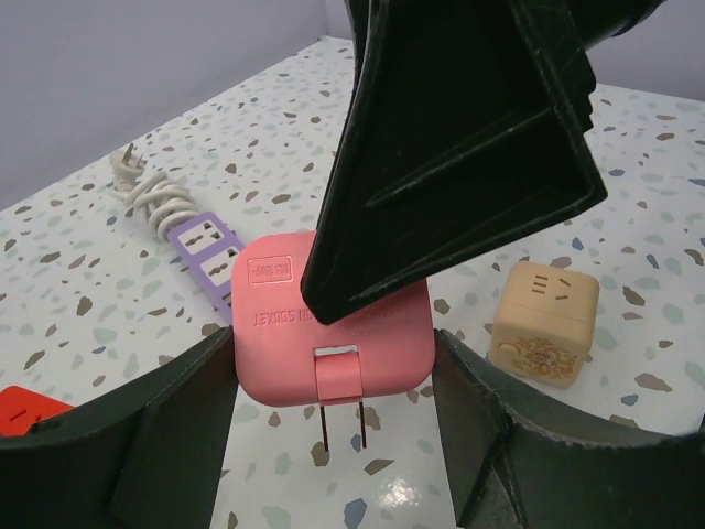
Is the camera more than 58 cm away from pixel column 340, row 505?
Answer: no
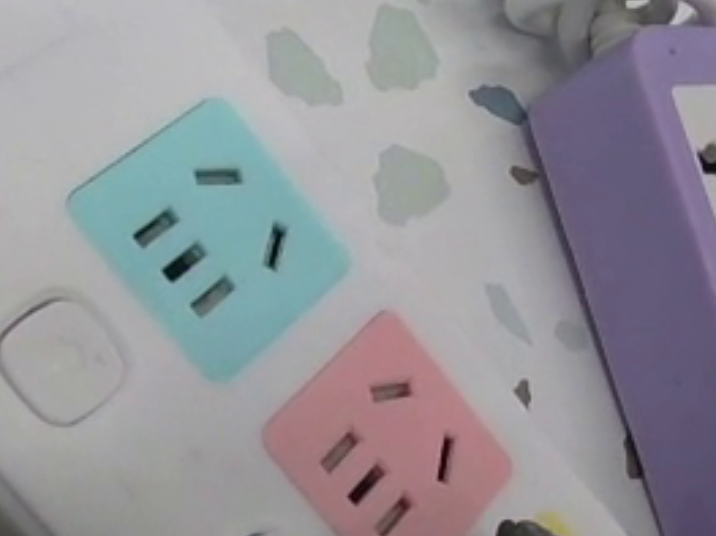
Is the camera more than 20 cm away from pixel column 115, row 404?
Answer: no
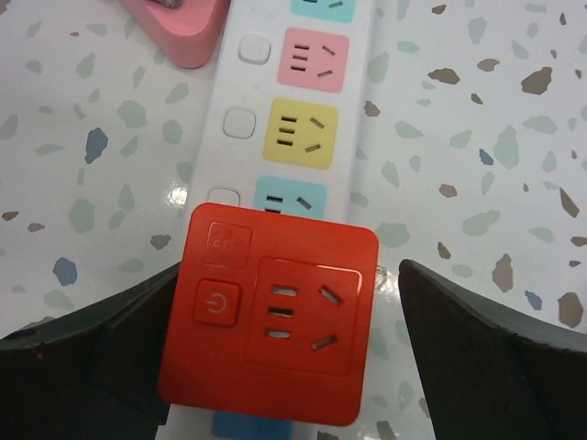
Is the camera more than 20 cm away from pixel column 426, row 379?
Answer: no
